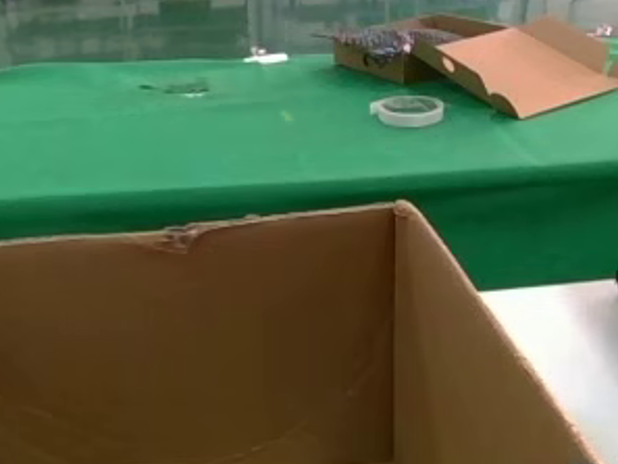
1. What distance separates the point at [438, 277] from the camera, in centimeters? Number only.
35.8
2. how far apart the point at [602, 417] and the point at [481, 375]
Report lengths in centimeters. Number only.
22.4
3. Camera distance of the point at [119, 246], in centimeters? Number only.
38.7
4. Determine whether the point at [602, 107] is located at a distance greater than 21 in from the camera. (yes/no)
Yes.
